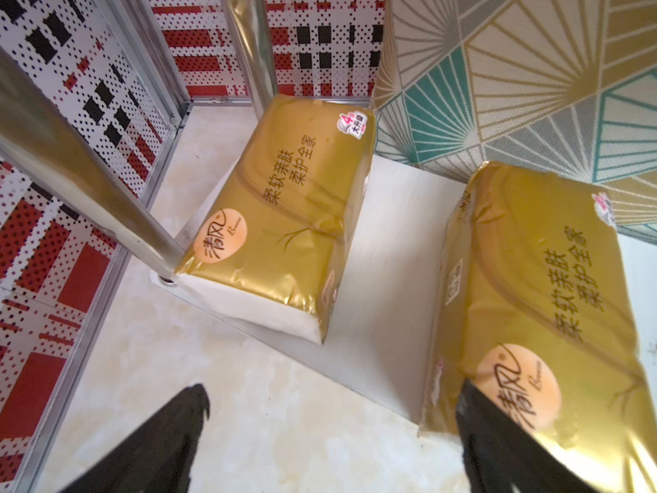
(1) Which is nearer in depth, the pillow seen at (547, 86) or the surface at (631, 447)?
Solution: In this photo, of the pillow seen at (547, 86) and the surface at (631, 447), the one closer to the camera is the surface at (631, 447).
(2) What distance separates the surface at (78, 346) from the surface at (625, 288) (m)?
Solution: The surface at (78, 346) and the surface at (625, 288) sit about 0.474 meters from each other.
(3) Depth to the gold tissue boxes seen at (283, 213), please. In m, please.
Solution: The camera sees the gold tissue boxes seen at (283, 213) at a depth of 0.158 meters.
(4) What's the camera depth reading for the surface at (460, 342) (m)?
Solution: Looking through the camera, the surface at (460, 342) is about 0.138 meters away.
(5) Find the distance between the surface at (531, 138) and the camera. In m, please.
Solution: The camera is separated from the surface at (531, 138) by 0.197 meters.
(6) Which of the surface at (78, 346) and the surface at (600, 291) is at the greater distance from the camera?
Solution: Of the surface at (78, 346) and the surface at (600, 291), the one with the larger depth is the surface at (78, 346).
